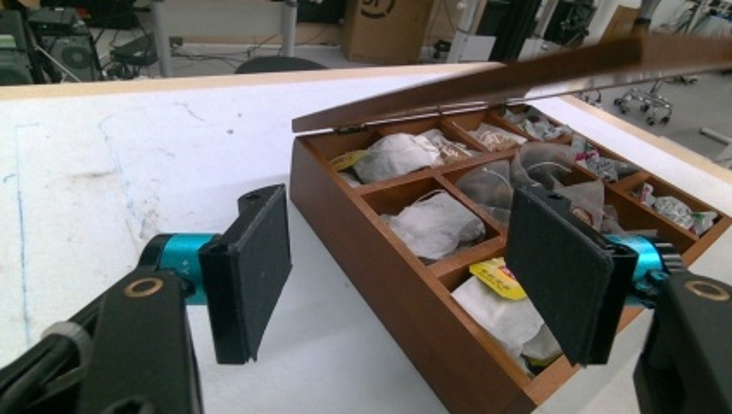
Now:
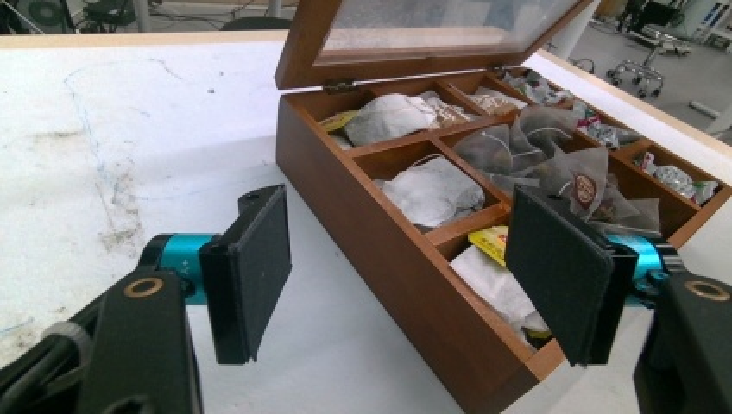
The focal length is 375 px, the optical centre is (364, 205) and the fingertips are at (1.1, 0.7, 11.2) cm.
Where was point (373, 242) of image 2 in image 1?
[380, 273]
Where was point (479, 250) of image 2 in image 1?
[479, 281]
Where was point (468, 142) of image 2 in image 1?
[470, 177]
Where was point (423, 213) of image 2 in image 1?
[427, 246]
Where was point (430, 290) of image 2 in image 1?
[433, 319]
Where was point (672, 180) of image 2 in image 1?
[670, 211]
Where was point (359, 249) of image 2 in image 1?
[367, 280]
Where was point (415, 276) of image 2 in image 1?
[419, 306]
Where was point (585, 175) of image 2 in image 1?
[581, 208]
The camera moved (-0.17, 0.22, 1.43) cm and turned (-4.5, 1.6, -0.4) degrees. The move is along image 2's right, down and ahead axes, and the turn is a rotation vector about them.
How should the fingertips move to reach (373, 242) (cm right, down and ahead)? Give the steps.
Match in image 1: (380, 273)
Lens distortion: small
With the camera's turn undone = (380, 273) rotated by (4.5, -1.6, 0.4) degrees = (369, 243)
Parallax in x = 369 − 373 = -4 px, too small to triangulate
Depth ≈ 17.9 cm
Right of the camera = (x − centre x) × depth ÷ focal length = (373 − 364) × 17.9 ÷ 375 = 0.4 cm
Down from the camera = (y − centre y) × depth ÷ focal length = (242 − 205) × 17.9 ÷ 375 = 1.8 cm
From the fingertips = (right, down, depth) − fingertips = (0.4, 1.8, 17.9) − (1.1, 0.7, 11.2) = (-0.7, 1.1, 6.7) cm
Between the fingers? no
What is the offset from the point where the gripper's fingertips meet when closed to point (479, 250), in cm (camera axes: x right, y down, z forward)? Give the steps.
Match in image 1: (479, 281)
Lens distortion: small
With the camera's turn undone = (479, 281) rotated by (4.5, -1.6, 0.4) degrees = (466, 251)
Parallax in x = 466 − 479 = -13 px
Pixels from centre = 466 − 364 = 102 px
Depth = (focal length × move right − pixels from centre × move ahead) ÷ parallax = (375 × (-0.17) − 102 × 1.43) ÷ (-13) = (-63.75 − 145.86) ÷ (-13) = -209.61 ÷ (-13) = 16.1 cm
Right of the camera = (x − centre x) × depth ÷ focal length = (479 − 364) × 16.1 ÷ 375 = 4.9 cm
Down from the camera = (y − centre y) × depth ÷ focal length = (250 − 205) × 16.1 ÷ 375 = 1.9 cm
From the fingertips = (right, down, depth) − fingertips = (4.9, 1.9, 16.1) − (1.1, 0.7, 11.2) = (3.8, 1.2, 4.9) cm
Between the fingers? no
